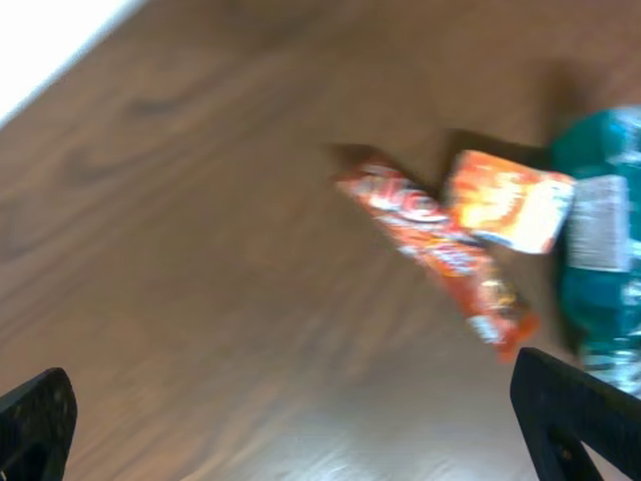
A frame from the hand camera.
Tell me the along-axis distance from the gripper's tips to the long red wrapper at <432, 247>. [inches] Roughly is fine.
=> Approximately 8 inches.
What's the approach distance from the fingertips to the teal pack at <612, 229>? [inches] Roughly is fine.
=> Roughly 7 inches ahead of the tips.
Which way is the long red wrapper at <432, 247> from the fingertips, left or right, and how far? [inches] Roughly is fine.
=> 4 inches right, roughly.
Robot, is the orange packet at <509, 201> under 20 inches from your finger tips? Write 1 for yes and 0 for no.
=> 1
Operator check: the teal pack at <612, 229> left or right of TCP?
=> Right!
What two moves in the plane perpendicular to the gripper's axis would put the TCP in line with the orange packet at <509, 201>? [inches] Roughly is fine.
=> It's 6 inches right and 1 inch down in the gripper's frame.
